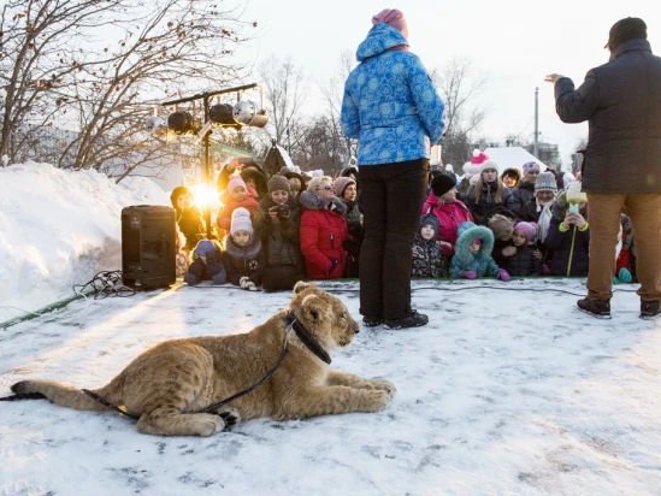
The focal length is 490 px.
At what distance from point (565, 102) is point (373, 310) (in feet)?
7.99

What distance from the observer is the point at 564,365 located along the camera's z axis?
3.22m

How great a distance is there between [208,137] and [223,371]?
24.5 ft

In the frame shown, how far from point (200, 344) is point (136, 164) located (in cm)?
808

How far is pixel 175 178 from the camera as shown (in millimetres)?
12247

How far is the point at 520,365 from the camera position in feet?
10.7

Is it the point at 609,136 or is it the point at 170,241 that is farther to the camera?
the point at 170,241

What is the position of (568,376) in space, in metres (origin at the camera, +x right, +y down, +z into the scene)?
(1.48, 0.80, 3.03)

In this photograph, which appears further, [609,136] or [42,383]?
[609,136]

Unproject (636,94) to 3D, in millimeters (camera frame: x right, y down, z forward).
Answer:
(2526, -1268, 4019)

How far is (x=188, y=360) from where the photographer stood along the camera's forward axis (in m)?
2.49

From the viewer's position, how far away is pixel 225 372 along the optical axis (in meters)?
2.64

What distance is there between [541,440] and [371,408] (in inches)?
33.1

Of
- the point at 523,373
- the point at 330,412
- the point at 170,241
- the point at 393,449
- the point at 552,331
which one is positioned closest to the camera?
the point at 393,449

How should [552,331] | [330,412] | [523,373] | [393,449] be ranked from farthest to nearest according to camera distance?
1. [552,331]
2. [523,373]
3. [330,412]
4. [393,449]

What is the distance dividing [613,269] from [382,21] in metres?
2.98

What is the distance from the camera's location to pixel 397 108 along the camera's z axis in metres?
4.03

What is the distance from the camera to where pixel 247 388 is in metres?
2.61

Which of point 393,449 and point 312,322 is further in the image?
point 312,322

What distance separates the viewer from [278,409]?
2609 mm

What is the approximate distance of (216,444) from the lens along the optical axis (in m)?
2.30

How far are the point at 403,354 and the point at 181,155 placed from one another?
26.6ft

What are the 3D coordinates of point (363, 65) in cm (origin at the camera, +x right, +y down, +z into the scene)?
(28, -158, 423)
